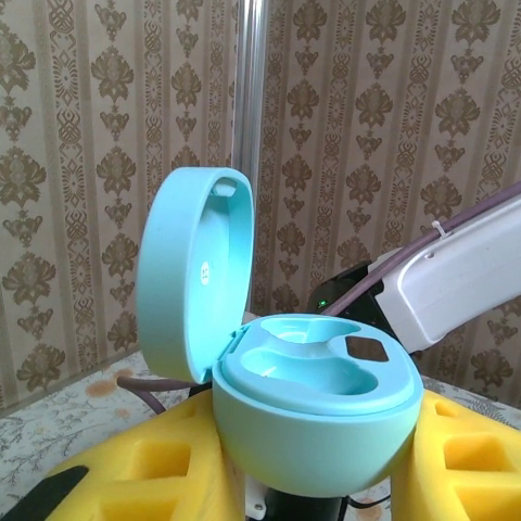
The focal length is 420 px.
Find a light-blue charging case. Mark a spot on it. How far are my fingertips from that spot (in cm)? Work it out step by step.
Where the fingertips would meet: at (315, 415), depth ≈ 9.4 cm
Light-blue charging case: at (317, 420), depth ≈ 6.2 cm
Forward = object depth − fingertip depth = 6.2 − 9.4 = -3.2 cm
Right of the fingertips ≈ 0.0 cm
Down from the fingertips ≈ -1.1 cm
Total distance = √(forward² + right² + down²) = √((-3.2)² + 0.0² + (-1.1)²) = 3.4 cm
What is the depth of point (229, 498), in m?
0.069
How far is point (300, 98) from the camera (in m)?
0.791
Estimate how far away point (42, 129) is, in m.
0.534
